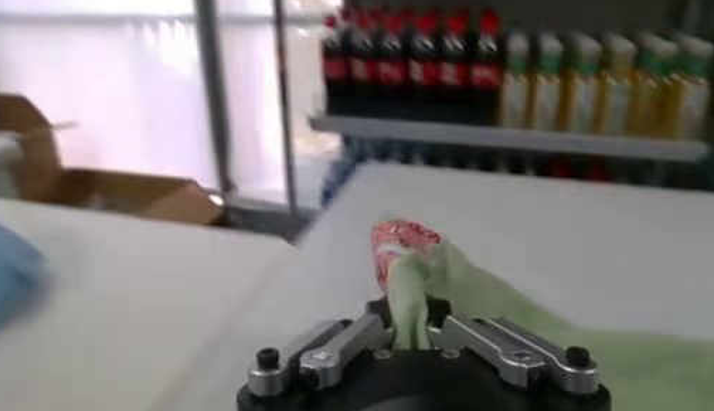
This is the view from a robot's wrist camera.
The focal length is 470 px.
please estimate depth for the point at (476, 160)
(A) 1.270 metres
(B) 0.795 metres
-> A
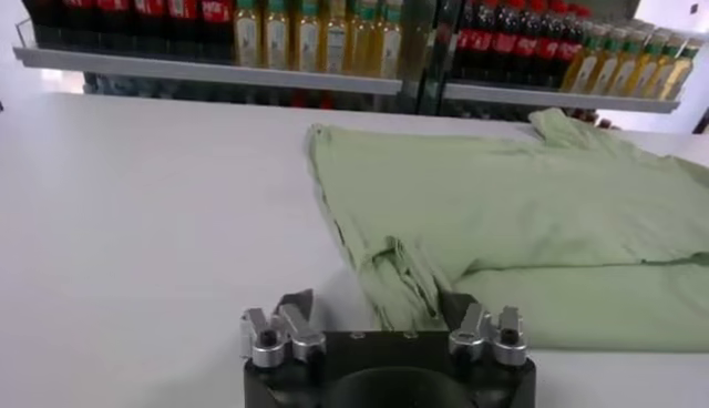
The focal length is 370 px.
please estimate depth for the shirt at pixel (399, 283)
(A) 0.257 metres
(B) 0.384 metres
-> A
